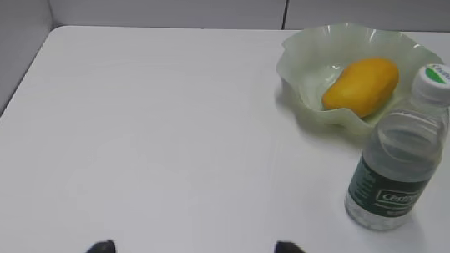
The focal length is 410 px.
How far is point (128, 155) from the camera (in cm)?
48.7
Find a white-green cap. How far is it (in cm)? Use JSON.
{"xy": [431, 86], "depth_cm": 30.2}
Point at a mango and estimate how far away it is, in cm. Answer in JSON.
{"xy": [366, 83], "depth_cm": 49.8}
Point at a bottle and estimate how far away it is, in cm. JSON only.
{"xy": [401, 155], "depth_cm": 34.2}
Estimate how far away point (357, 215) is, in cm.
40.7
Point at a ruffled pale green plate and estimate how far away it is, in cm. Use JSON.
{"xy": [318, 53], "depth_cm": 59.0}
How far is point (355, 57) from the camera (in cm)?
59.5
